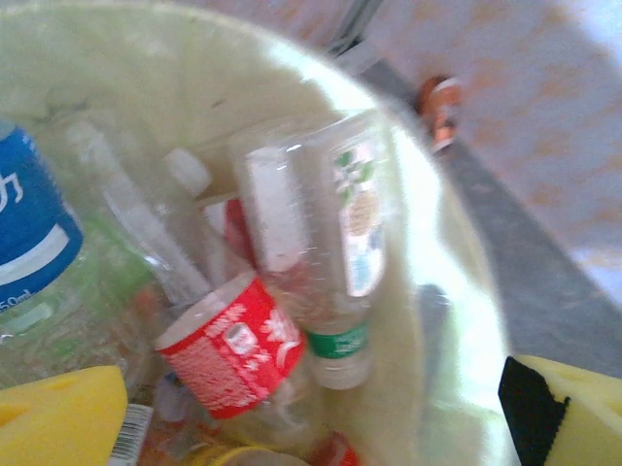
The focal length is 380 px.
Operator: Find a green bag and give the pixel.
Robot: I can't tell, because I don't see any green bag.
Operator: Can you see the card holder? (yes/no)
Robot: no
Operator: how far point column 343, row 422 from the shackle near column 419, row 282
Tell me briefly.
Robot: I'd need a view that shows the shackle, and this one doesn't.
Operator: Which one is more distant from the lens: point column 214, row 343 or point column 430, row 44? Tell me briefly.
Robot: The more distant is point column 430, row 44.
